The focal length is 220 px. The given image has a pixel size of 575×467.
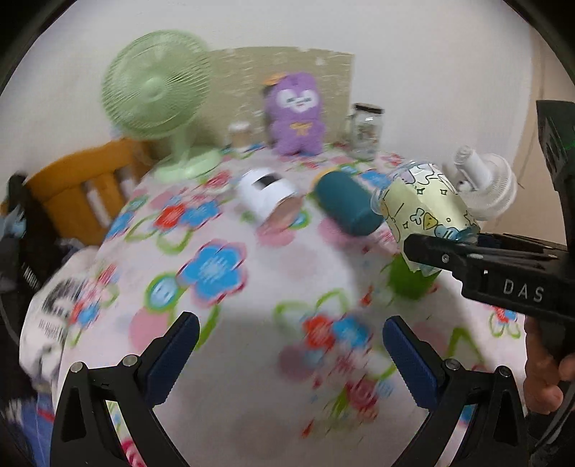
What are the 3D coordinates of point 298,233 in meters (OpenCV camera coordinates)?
(0.012, -0.023, 0.296)

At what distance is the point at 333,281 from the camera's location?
0.24 metres

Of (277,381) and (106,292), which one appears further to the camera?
(106,292)

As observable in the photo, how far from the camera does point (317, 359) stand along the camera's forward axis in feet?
0.59

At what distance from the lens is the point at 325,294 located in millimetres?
229

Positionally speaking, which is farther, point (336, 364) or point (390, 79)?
point (390, 79)

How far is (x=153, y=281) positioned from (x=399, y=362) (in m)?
0.26

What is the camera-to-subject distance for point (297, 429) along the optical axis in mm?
134

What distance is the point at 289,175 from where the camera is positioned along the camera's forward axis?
416 mm

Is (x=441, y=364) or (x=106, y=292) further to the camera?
(x=106, y=292)

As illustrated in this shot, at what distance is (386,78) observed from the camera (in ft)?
1.48

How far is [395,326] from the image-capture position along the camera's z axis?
9.6 cm

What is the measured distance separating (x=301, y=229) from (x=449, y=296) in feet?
0.72

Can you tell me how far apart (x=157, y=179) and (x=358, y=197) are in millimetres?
428

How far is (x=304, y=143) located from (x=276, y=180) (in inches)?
10.33

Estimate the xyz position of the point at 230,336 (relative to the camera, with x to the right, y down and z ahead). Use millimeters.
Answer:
(-56, 81, 193)

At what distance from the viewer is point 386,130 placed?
0.58 m

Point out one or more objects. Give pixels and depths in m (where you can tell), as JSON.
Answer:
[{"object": "white cup", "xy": [268, 196], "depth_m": 0.257}, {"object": "clear plastic cup", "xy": [424, 212]}, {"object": "purple plush toy", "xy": [295, 115], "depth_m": 0.432}, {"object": "green cup", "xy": [412, 284], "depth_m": 0.209}, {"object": "glass jar", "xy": [365, 131]}, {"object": "dark teal cup", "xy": [347, 205], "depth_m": 0.273}]
